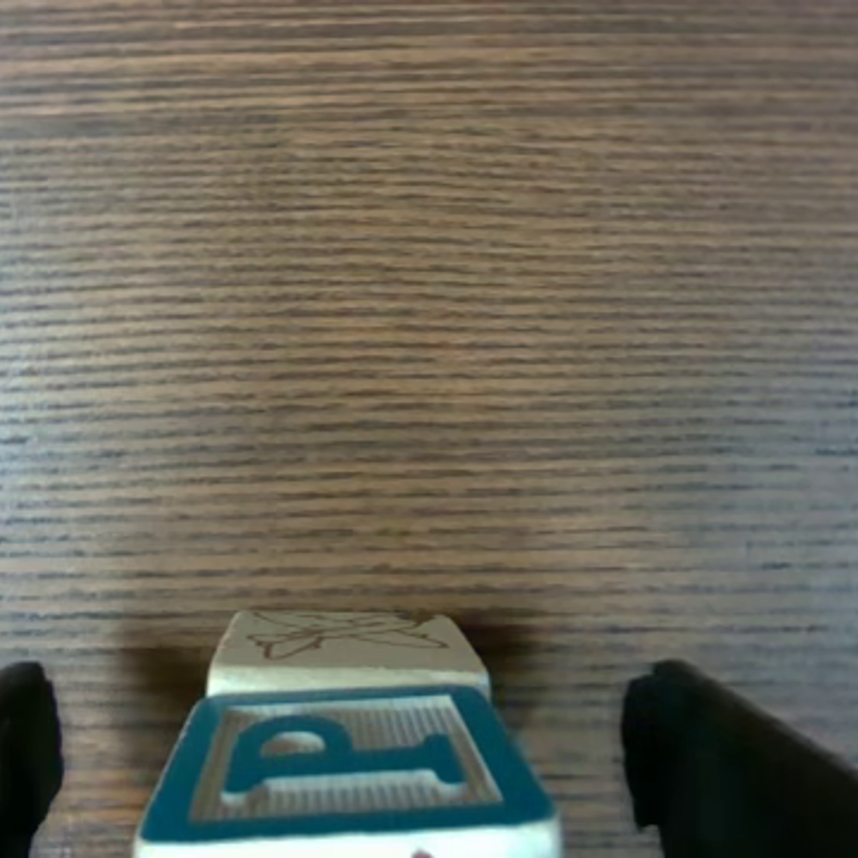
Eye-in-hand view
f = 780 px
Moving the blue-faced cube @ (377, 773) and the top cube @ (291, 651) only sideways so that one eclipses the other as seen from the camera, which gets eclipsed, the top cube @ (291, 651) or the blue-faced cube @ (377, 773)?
the top cube
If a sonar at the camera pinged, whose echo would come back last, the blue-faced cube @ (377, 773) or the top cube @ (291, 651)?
the top cube
